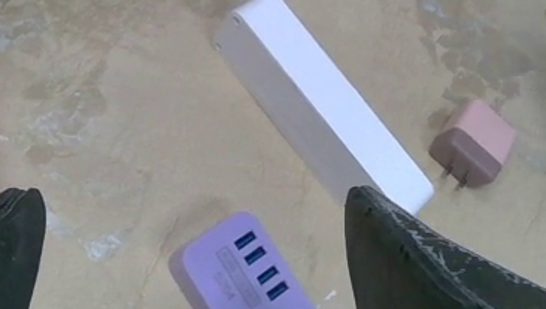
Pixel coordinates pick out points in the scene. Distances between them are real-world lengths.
The segment joining pixel x=196, y=248 and pixel x=472, y=206 has a length of 20.4 cm.
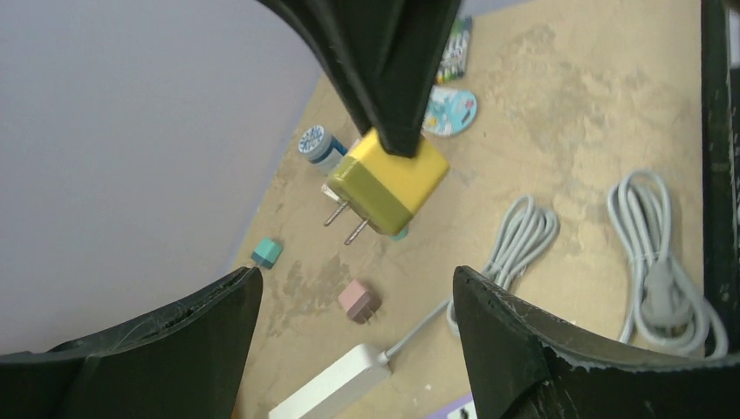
The segment joining pixel x=509, y=41 and pixel x=208, y=160 has a length of 56.8 cm.
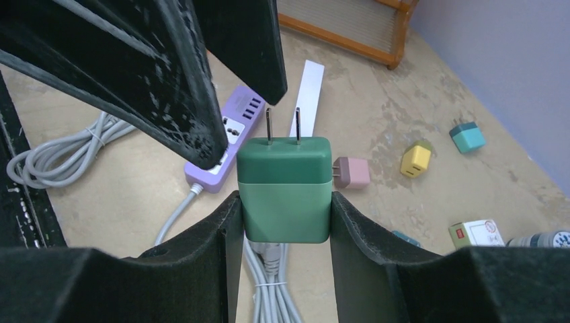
The segment joining pixel x=349, y=56 and pixel x=183, y=276 has a length of 55.3 cm.
